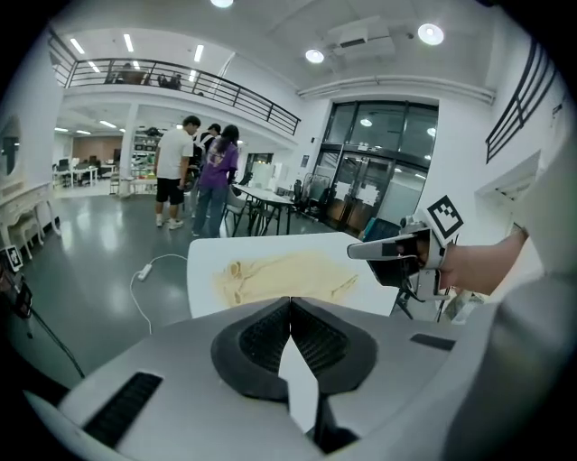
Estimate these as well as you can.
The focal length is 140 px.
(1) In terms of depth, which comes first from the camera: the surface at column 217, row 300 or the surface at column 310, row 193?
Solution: The surface at column 217, row 300
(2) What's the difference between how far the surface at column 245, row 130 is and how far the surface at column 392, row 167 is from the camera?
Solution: Approx. 2.9 ft
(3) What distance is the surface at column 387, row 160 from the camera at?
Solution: Approx. 10.1 ft
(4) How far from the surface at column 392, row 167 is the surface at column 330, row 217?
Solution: Approx. 8.0 ft
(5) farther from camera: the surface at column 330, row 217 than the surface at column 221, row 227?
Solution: Yep
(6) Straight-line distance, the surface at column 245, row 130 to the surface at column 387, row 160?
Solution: Approx. 14.9 ft
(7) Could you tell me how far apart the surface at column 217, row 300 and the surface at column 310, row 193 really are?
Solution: Approx. 15.7 ft
